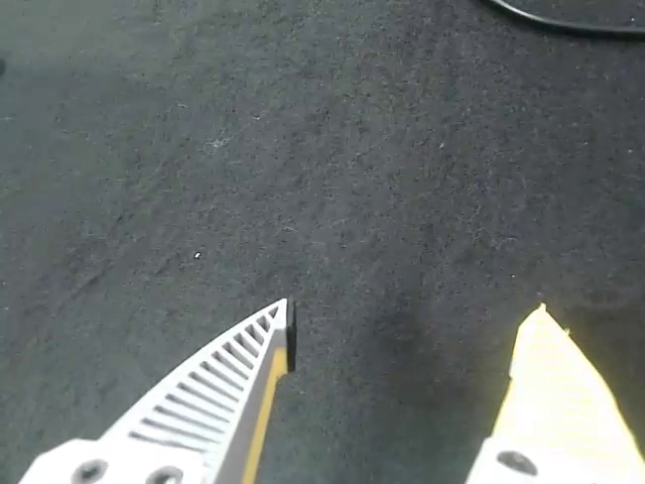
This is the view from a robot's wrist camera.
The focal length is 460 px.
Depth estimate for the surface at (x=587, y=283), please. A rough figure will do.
approximately 15 centimeters
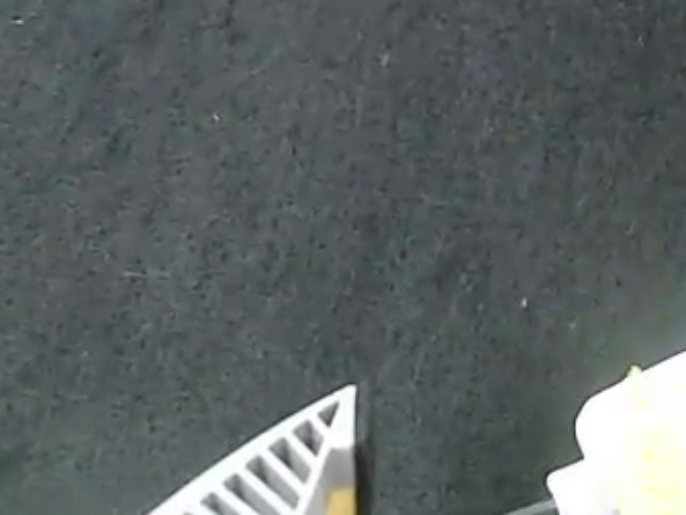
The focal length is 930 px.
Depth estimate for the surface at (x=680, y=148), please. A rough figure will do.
approximately 17 centimeters
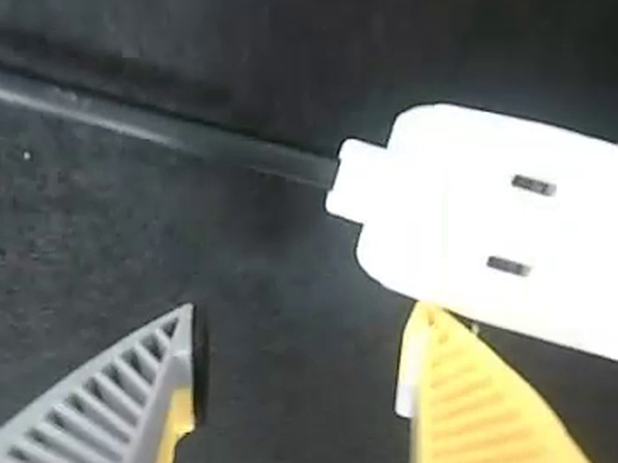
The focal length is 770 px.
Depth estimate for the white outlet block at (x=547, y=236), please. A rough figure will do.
approximately 12 centimeters
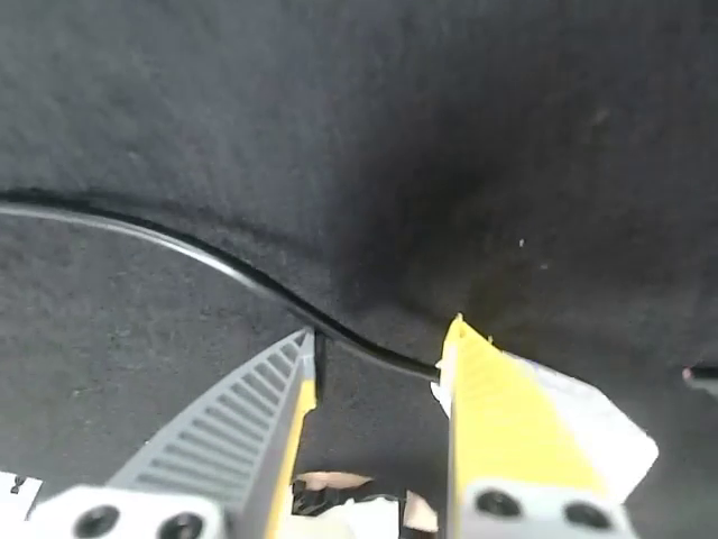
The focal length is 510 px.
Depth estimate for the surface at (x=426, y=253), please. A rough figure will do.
approximately 12 centimeters
